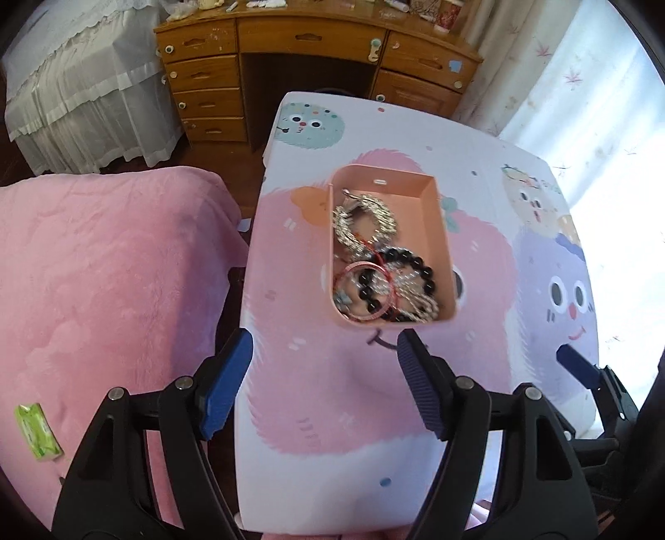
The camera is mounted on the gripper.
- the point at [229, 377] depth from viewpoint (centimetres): 8.5
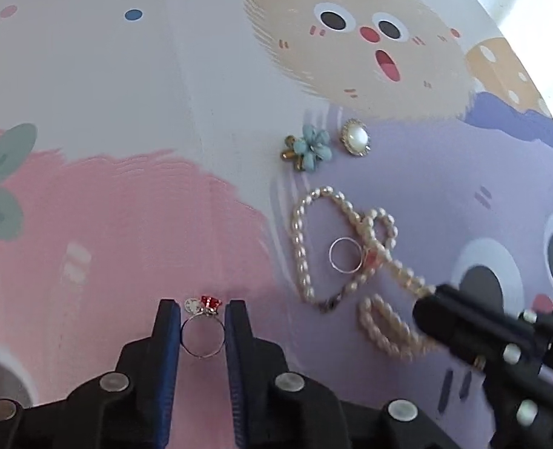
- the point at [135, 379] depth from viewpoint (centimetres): 7.9
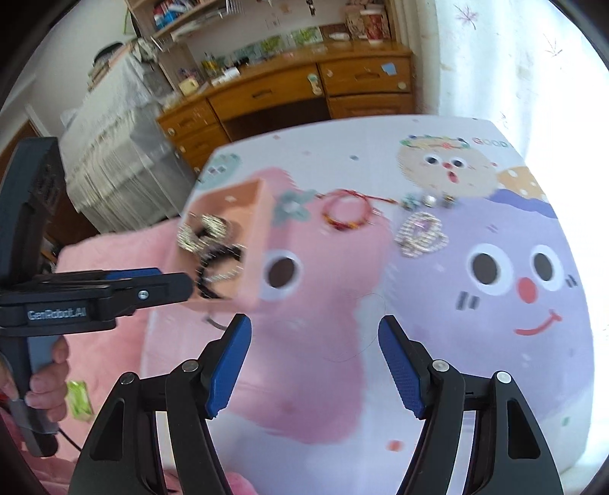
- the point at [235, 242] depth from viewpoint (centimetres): 32.7
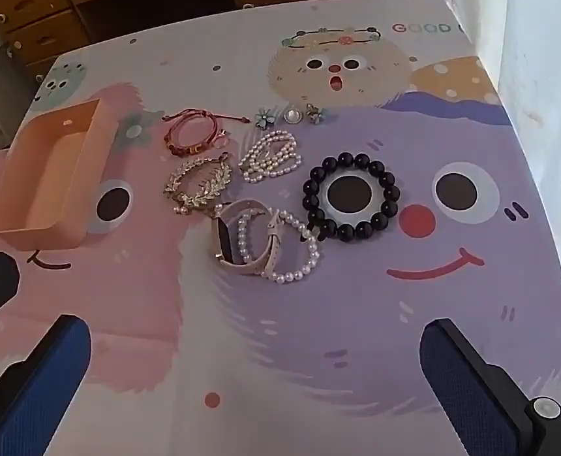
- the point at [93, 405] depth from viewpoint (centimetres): 30.5
